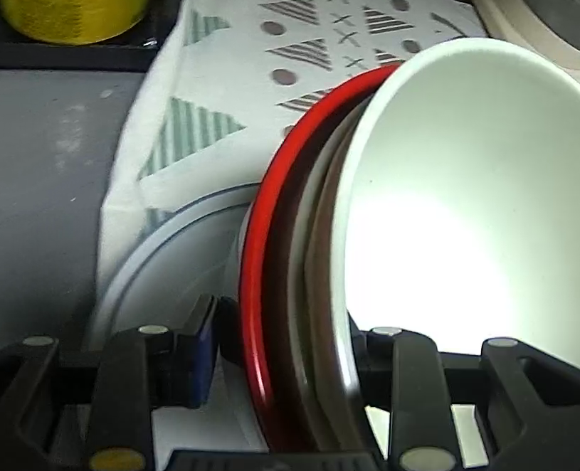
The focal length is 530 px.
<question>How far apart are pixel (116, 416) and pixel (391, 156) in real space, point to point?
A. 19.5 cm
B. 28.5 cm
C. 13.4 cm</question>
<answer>C</answer>
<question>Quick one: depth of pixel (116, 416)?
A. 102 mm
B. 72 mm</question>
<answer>B</answer>
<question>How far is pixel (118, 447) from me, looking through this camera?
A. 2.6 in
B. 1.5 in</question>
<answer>A</answer>
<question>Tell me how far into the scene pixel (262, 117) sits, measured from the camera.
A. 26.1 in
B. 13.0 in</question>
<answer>B</answer>
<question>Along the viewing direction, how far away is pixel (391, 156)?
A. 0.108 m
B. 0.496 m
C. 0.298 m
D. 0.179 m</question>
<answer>D</answer>
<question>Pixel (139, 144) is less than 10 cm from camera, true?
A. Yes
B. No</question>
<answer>B</answer>
